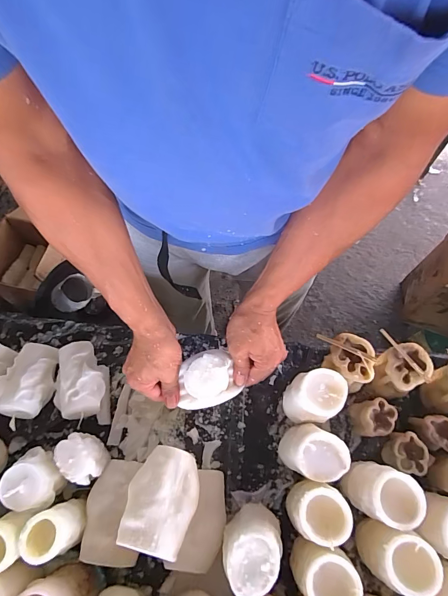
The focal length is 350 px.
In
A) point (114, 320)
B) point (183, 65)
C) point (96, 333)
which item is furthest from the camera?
point (114, 320)

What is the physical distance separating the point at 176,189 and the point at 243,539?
0.383 m

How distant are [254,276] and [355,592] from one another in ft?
1.380

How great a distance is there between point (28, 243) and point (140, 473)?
1.196 meters

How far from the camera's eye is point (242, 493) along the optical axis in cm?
50.3

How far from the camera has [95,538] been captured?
424 mm

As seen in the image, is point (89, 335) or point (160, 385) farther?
point (89, 335)

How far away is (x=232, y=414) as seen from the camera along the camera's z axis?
1.784 ft

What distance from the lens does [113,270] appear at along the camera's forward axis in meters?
0.409

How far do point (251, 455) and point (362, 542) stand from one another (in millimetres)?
173

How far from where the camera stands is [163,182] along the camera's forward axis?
305mm

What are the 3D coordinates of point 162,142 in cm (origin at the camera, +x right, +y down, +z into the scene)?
(-4.8, -11.7, 26.6)

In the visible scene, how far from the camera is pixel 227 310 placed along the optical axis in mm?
1319

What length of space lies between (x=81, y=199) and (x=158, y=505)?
0.362m

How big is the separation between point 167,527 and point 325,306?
3.416ft

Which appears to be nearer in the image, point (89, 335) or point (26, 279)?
point (89, 335)

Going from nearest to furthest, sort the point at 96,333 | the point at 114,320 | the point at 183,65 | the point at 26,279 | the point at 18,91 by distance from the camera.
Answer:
the point at 183,65 < the point at 18,91 < the point at 96,333 < the point at 114,320 < the point at 26,279

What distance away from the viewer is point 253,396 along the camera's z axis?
0.551 meters

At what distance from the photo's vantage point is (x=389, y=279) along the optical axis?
53.85 inches

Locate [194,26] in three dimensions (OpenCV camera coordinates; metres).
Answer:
(-0.017, -0.141, 0.185)

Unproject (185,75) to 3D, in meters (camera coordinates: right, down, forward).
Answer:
(-0.024, -0.132, 0.211)

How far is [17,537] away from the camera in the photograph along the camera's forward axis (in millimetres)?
390

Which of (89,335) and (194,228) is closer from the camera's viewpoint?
(194,228)
